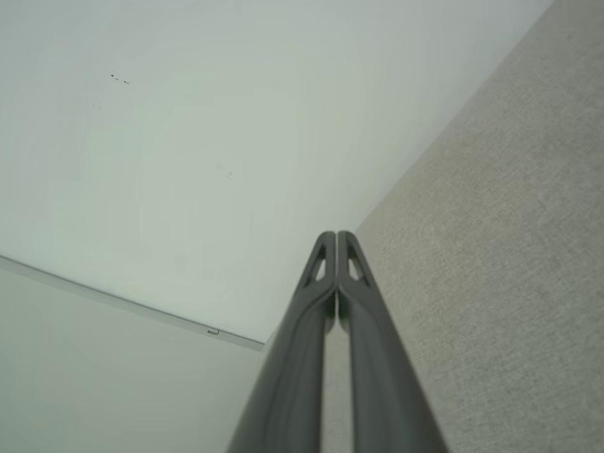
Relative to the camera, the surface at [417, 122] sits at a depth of 56.0 centimeters.
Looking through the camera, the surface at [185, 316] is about 109.9 centimeters away.
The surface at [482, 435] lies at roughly 17.4 centimeters from the camera.
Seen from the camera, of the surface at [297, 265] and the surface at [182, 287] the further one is the surface at [182, 287].
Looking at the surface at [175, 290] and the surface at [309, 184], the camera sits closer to the surface at [309, 184].
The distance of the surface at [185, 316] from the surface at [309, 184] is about 71.2 centimeters.
